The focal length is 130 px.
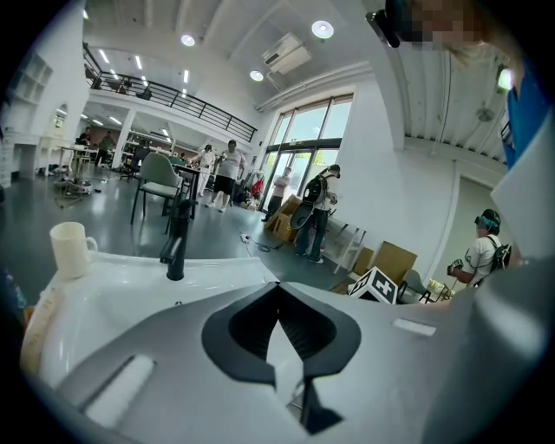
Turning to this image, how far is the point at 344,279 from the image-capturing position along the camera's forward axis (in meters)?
1.678

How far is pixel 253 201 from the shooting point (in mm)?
4629

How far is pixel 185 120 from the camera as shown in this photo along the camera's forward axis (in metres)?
3.803

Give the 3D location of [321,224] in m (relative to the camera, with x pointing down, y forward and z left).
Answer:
(0.103, 1.889, -0.675)

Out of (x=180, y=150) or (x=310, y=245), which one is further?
(x=180, y=150)

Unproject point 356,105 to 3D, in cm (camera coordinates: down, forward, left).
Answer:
(-274.6, 230.6, -197.8)

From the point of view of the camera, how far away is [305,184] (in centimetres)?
356.1

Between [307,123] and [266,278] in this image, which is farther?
[307,123]

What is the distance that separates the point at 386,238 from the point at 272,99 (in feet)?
20.317

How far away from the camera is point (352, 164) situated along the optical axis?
7.776 ft

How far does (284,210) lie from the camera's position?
2.655m

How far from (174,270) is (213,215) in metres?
2.435

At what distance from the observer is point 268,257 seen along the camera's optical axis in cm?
160.6

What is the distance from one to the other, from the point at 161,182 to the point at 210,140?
18.892ft

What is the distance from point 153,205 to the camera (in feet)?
5.561

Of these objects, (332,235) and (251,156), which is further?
(251,156)

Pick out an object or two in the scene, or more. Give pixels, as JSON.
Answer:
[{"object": "cup", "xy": [72, 249]}]

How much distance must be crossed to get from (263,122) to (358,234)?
623.4 cm
